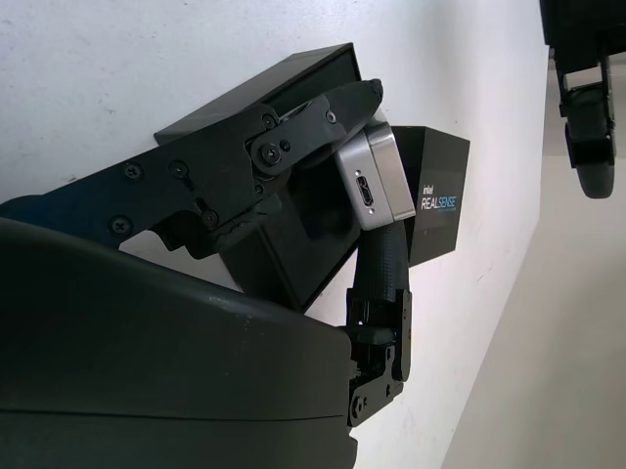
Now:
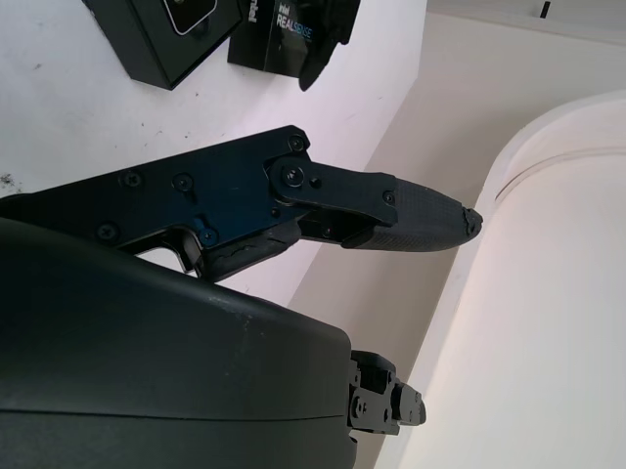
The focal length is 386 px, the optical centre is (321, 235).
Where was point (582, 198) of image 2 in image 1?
out of view
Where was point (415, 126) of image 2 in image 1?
[535, 277]
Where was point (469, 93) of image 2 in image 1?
[593, 236]
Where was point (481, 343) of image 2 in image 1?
out of view
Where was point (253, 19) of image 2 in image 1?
hidden
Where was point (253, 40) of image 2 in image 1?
hidden
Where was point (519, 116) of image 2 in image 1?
out of view
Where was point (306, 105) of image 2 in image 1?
[437, 281]
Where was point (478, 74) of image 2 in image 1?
[600, 215]
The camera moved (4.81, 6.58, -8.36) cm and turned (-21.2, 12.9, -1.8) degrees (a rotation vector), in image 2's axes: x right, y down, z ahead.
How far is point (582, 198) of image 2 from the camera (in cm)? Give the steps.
In image 1: out of view, so can't triangulate
Depth by eye ≈ 98.6 cm
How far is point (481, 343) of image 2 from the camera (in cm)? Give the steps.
In image 1: out of view, so can't triangulate
Depth by eye ≈ 82.5 cm
